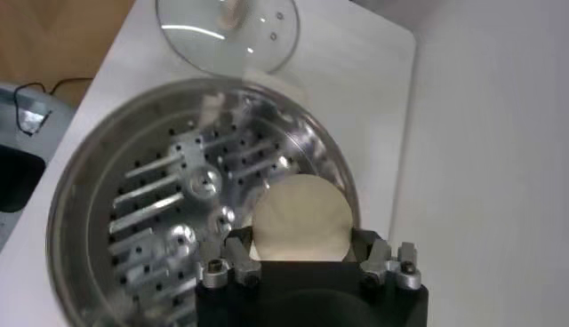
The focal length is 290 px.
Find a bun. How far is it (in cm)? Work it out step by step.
Position in the image: (301, 218)
Endpoints: (252, 217), (352, 217)
Apparent span = 352 − 252 = 100 px
Actual span ≈ 7.8 cm
Depth = focal length × actual span / apparent span = 290 × 7.8 / 100 = 22.6 cm
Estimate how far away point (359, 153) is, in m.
0.600
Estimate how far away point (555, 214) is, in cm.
32.0
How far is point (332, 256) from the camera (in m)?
0.222
